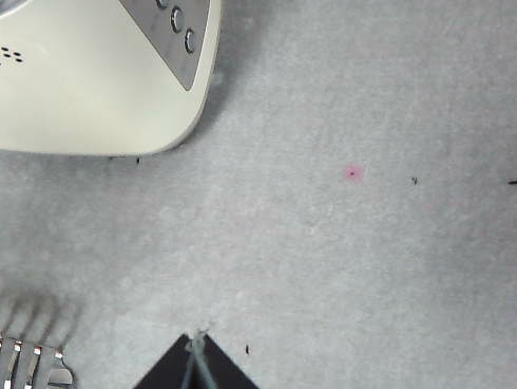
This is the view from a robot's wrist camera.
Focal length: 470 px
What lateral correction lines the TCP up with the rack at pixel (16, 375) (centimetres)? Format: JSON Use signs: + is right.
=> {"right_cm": -14.1}
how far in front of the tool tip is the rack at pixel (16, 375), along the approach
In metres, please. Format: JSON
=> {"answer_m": 0.189}
